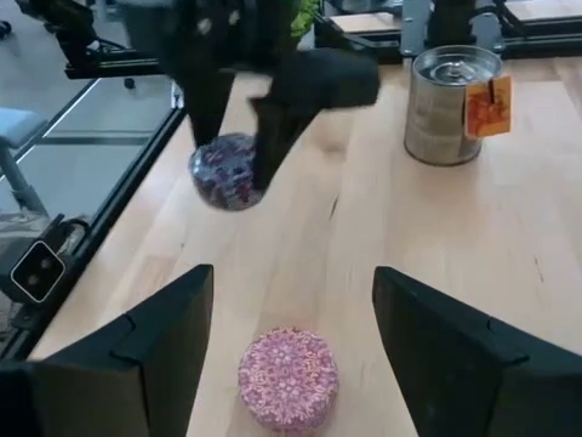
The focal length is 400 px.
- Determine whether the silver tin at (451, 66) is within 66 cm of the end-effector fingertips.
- yes
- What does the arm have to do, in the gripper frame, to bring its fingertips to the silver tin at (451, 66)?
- right 16.1 cm; up 5.9 cm; forward 28.4 cm
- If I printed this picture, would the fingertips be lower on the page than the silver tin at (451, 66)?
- yes
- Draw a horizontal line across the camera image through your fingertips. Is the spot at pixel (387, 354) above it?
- no
